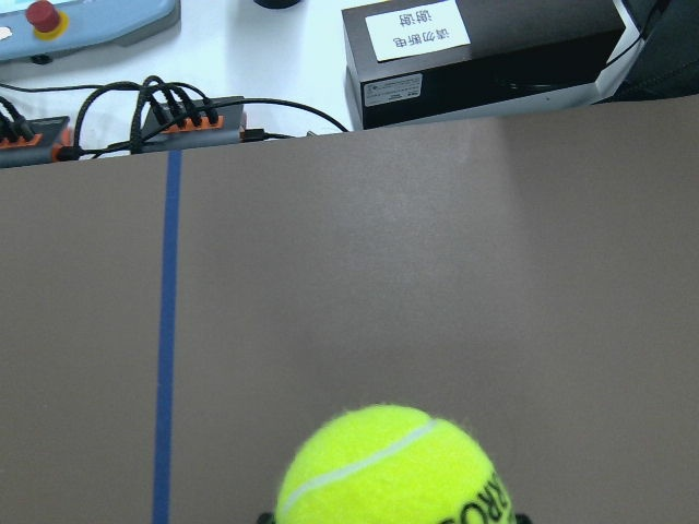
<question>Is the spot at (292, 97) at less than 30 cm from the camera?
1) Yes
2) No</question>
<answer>2</answer>
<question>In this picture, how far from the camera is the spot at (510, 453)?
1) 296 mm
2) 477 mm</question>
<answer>1</answer>
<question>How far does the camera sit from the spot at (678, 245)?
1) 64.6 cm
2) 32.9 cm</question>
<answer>2</answer>
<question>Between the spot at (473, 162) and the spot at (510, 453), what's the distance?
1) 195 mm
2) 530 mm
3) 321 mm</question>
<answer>1</answer>
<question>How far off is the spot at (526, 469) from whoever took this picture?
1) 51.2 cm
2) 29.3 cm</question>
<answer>2</answer>
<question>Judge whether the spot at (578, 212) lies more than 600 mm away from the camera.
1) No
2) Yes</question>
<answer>1</answer>
